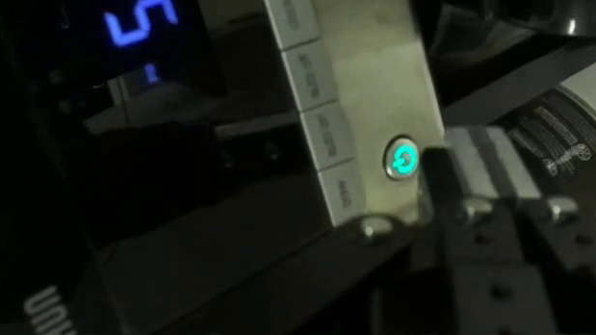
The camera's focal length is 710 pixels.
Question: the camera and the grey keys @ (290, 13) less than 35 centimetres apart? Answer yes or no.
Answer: yes

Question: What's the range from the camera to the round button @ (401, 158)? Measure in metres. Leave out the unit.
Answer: 0.189

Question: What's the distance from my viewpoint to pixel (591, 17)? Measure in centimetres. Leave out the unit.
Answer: 18.3

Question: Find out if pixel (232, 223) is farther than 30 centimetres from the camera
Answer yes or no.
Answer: no

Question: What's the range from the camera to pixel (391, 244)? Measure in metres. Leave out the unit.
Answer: 0.117

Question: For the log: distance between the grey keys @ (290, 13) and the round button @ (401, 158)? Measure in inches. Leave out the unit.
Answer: 2.0

